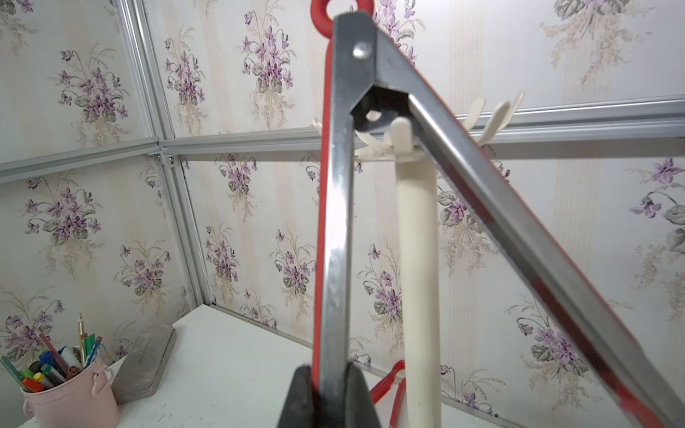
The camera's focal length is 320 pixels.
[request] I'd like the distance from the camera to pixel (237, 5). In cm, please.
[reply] About 53 centimeters from the camera.
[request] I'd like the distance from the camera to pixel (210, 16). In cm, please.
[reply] About 57 centimeters from the camera.
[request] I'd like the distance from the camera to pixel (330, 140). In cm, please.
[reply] About 10 centimeters from the camera.
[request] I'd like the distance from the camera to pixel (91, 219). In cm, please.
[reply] About 64 centimeters from the camera.
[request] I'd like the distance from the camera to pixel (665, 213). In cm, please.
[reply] About 35 centimeters from the camera.
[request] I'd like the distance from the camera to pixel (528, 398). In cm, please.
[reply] About 48 centimeters from the camera.
